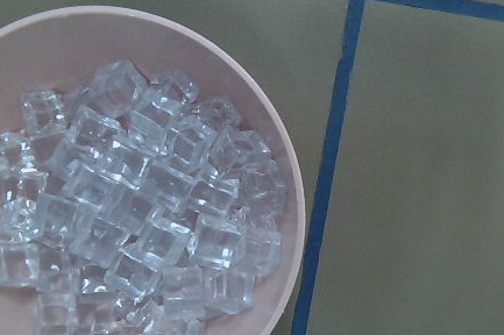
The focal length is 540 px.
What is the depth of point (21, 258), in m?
0.305
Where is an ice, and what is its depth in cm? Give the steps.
Location: (11, 264)
Endpoints: (11, 244), (11, 286)
Size in the image = 286 − 244 = 42 px
Physical size ≈ 2.4 cm
Distance from the camera = focal length × physical size ÷ size in the image = 540 × 2.4 ÷ 42 = 30.9 cm
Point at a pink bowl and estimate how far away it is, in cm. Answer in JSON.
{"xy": [52, 49], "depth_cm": 27.7}
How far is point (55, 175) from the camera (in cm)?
30.7
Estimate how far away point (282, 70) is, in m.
0.348
